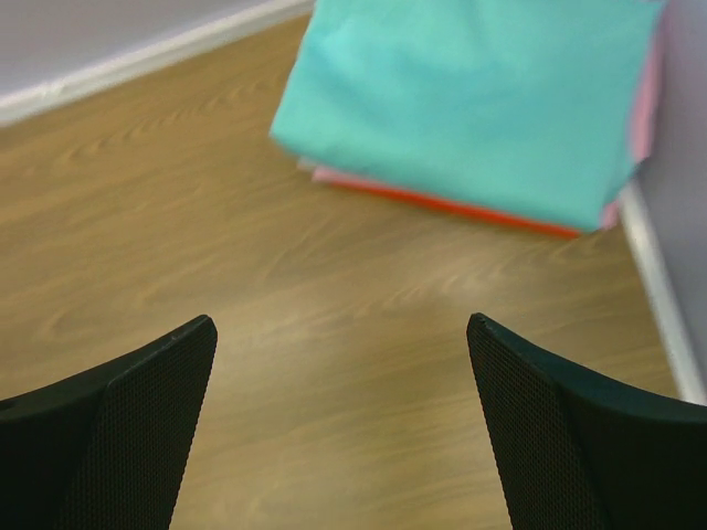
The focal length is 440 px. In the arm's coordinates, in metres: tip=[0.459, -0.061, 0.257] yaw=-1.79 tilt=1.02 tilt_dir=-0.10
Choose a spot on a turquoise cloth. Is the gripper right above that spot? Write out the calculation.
Turquoise cloth: at (492, 104)
Going straight down, the gripper lands at: (399, 325)
Gap right in the image ≈ 0.076 m
Gap up in the image ≈ 0.154 m
Image right, in the arm's axes = (cos(yaw), sin(yaw)) = (cos(-1.79), sin(-1.79)) = (-0.217, -0.976)
Image up, in the arm's axes = (-sin(yaw), cos(yaw)) = (0.976, -0.217)
Move = gap right × image right + gap up × image up = 0.076 × (-0.217, -0.976) + 0.154 × (0.976, -0.217) = (0.134, -0.108) m
Target = tip + move = (0.459, -0.061) + (0.134, -0.108) = (0.593, -0.169) m
Length of the move = √(0.134² + (-0.108)²) = 0.172 m
Lined up (within 0.02 m)? 0.172 ≥ 0.02, so no
